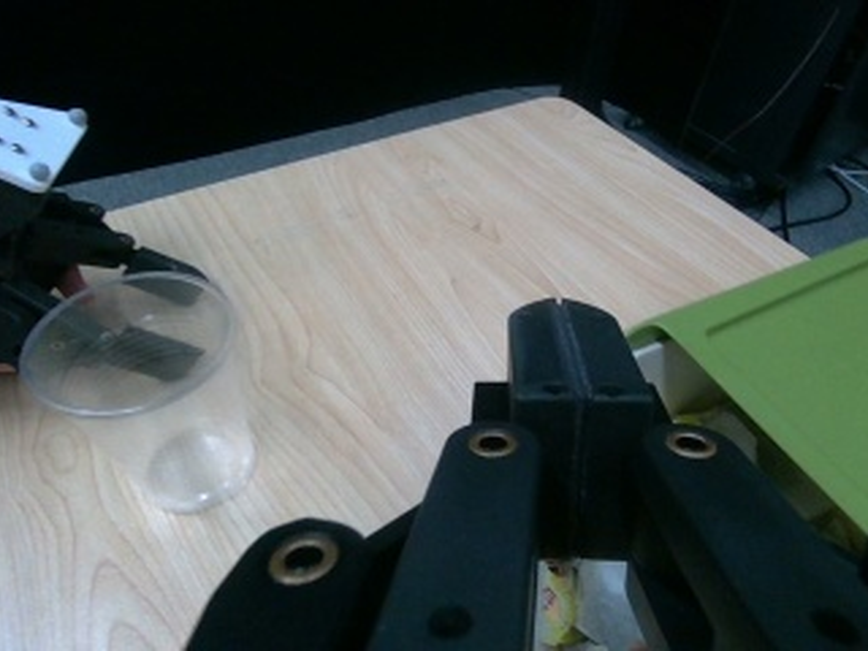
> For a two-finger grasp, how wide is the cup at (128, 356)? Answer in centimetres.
6.7
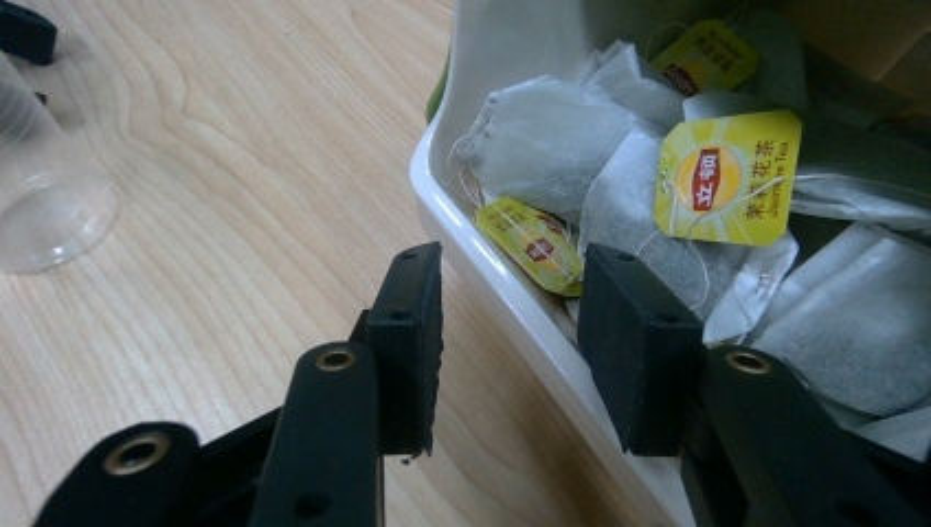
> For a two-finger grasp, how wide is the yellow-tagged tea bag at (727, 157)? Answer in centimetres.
3.0
